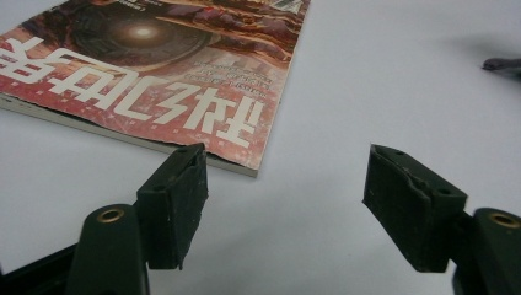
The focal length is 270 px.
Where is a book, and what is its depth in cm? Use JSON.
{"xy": [154, 73], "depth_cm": 18.3}
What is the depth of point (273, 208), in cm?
13.8
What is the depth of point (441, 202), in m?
0.067
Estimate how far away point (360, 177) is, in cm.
15.8
